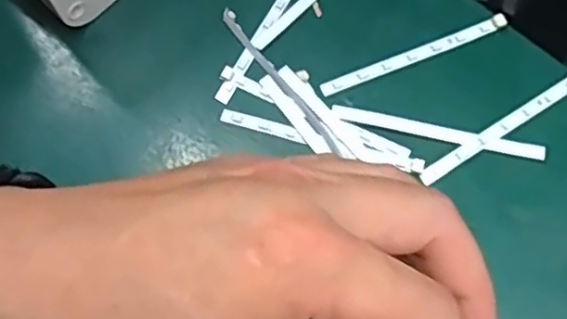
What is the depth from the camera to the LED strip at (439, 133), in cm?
28.0
